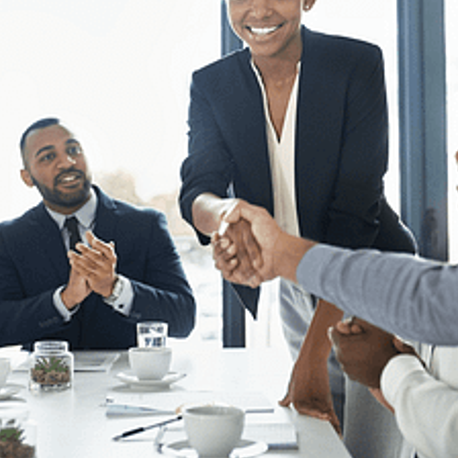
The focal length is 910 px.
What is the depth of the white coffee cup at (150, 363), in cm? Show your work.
Edge pixels: (128, 360), (171, 360)
Physical size across the line of sight: about 8.8 cm
Size in the image = 171 - 128 = 43 px
Distance from the camera = focal length * physical size / size in the image = 910 * 8.8 / 43 = 186.2 cm
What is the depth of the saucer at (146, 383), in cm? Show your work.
Edge pixels: (116, 375), (184, 376)
Physical size across the line of sight: about 14.2 cm
Size in the image = sqrt((184 - 116)^2 + (376 - 375)^2) = 68 px
Distance from the camera = focal length * physical size / size in the image = 910 * 14.2 / 68 = 190.0 cm
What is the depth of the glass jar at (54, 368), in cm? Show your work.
Edge pixels: (51, 340), (51, 390)
Physical size across the line of sight: about 10.3 cm
Size in the image = 390 - 340 = 50 px
Distance from the camera = focal length * physical size / size in the image = 910 * 10.3 / 50 = 187.5 cm
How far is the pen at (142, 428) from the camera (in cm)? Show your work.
Edge pixels: (112, 438), (182, 416)
Physical size across the line of sight: about 12.1 cm
Size in the image = sqrt((182 - 112)^2 + (438 - 416)^2) = 73 px
Distance from the camera = focal length * physical size / size in the image = 910 * 12.1 / 73 = 150.8 cm
